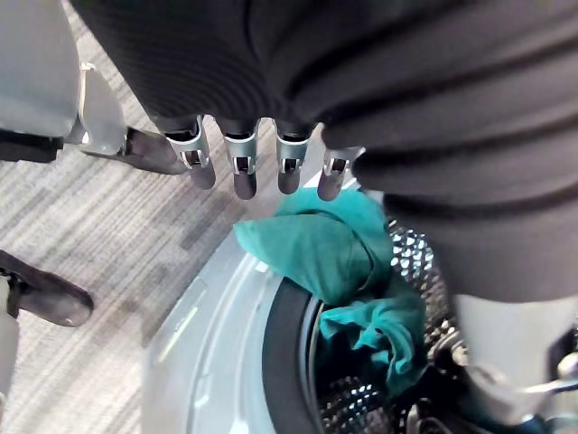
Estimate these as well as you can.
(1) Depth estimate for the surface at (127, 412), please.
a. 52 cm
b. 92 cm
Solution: a
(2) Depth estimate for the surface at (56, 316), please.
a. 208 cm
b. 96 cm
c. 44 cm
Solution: c
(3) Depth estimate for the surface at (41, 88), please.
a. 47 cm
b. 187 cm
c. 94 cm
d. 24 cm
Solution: d
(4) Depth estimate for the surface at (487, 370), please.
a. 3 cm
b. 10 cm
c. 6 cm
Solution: b
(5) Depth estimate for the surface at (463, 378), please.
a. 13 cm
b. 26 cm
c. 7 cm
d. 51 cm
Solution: a
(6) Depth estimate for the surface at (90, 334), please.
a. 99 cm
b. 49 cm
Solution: b
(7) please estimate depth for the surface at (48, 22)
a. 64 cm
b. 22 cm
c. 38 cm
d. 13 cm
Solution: b
